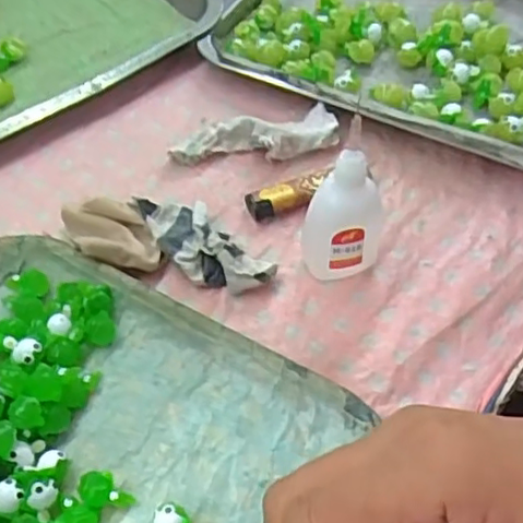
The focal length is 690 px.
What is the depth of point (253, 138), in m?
0.44
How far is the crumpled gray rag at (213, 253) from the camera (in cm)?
40.2
